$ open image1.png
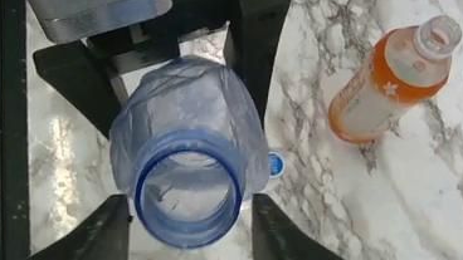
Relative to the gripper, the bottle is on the right.
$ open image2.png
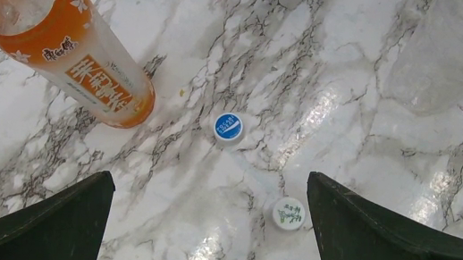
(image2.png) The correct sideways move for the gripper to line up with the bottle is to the left.
